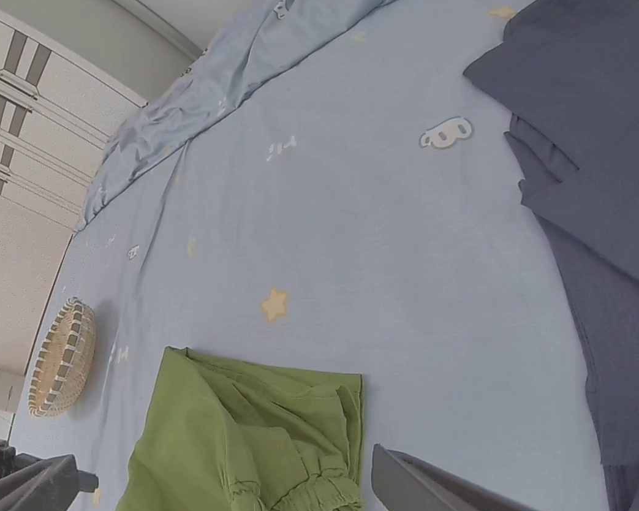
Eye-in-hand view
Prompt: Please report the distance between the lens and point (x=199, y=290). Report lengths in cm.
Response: 41 cm.

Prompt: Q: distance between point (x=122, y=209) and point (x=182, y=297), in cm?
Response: 57 cm.

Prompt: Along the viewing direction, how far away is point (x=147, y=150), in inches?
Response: 31 in.

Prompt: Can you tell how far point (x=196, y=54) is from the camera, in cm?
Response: 149 cm.

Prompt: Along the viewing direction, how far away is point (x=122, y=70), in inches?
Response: 43 in.

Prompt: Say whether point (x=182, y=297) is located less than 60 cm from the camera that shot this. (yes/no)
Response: Yes.

